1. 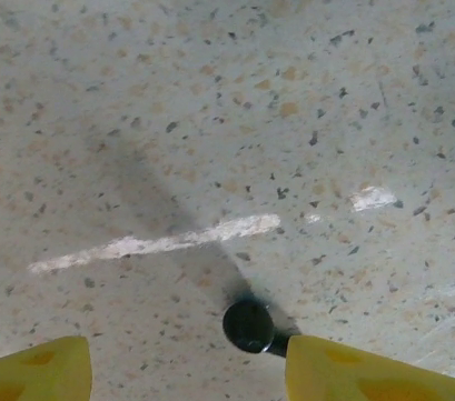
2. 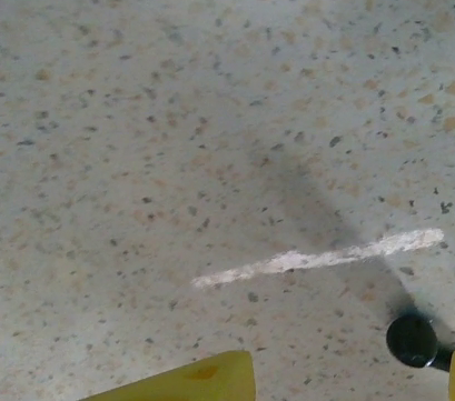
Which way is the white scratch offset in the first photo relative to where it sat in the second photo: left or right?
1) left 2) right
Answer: 1)
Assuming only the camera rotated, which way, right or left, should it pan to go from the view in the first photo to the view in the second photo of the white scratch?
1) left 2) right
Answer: 1)
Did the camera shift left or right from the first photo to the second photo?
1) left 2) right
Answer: 1)
